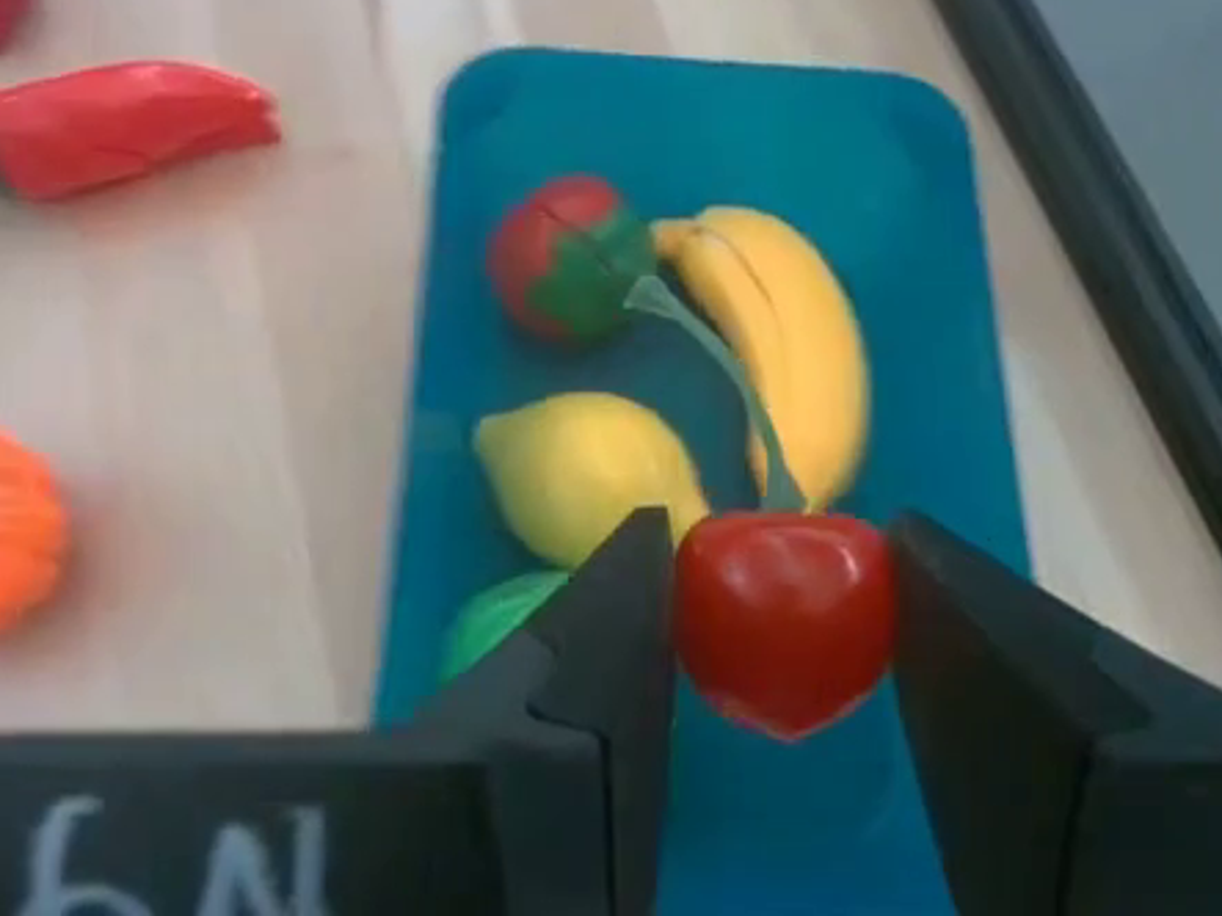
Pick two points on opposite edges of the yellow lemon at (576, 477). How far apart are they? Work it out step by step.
Physical span ≈ 4.7 cm
Opposite edges: (499, 502), (682, 444)
Apparent span = sqrt((682 - 499)^2 + (502 - 444)^2) = 192 px
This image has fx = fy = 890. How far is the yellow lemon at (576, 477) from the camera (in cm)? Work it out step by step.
Distance = focal length * physical span / apparent span = 890 * 4.7 / 192 = 21.8 cm
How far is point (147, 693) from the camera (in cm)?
21.4
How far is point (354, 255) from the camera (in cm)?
26.1
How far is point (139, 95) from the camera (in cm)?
24.3
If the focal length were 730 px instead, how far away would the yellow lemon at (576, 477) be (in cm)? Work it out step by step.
Distance = focal length * physical span / apparent span = 730 * 4.7 / 192 = 17.9 cm
